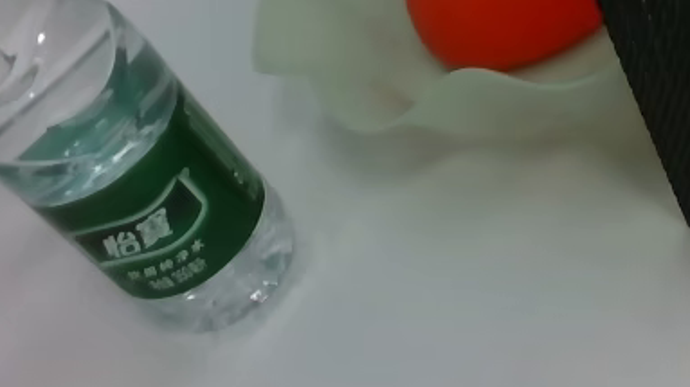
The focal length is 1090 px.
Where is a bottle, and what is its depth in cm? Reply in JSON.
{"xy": [137, 191], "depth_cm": 32.1}
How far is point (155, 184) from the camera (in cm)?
32.4
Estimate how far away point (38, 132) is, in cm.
30.1
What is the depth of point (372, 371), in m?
0.34
